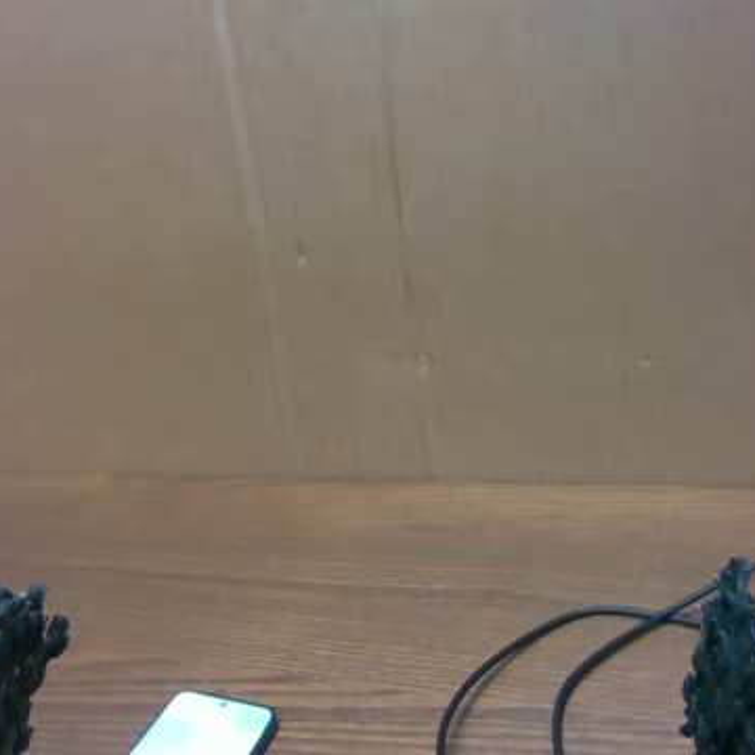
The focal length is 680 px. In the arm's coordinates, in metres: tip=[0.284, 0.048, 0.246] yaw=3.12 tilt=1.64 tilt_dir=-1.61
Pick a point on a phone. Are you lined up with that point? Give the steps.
Phone: pixel (206, 724)
Where the gripper would land if lowered straight down: below the picture
Error right in the picture ≈ -0.139 m
Error up in the picture ≈ 0.230 m
Picture right, in the arm's axes = (cos(yaw), sin(yaw)) = (cos(3.12), sin(3.12)) = (-1.000, 0.022)
Picture up, in the arm's axes = (-sin(yaw), cos(yaw)) = (-0.022, -1.000)
Move = error right × picture right + error up × picture up = -0.139 × (-1.000, 0.022) + 0.230 × (-0.022, -1.000) = (0.134, -0.233) m
New position = tip + move = (0.284, 0.048) + (0.134, -0.233) = (0.418, -0.185) m
Length of the move = √(0.134² + (-0.233)²) = 0.269 m
Lined up (within 0.02 m)? 0.269 ≥ 0.02, so no
